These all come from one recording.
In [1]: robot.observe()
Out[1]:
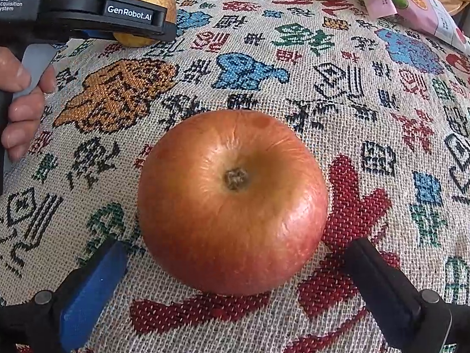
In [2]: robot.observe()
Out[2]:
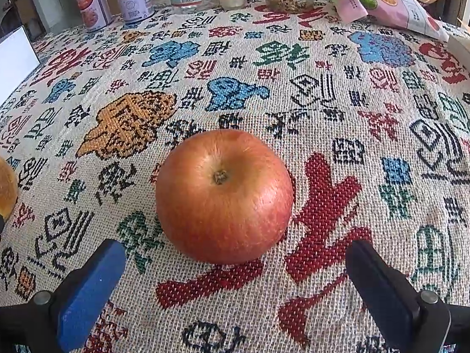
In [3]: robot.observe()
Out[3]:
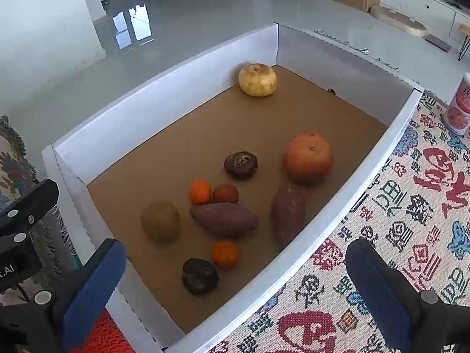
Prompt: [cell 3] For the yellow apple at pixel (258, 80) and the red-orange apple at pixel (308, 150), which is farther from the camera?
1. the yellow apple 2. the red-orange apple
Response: 1

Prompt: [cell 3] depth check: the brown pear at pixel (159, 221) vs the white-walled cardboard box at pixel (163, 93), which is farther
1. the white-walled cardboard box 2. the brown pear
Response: 1

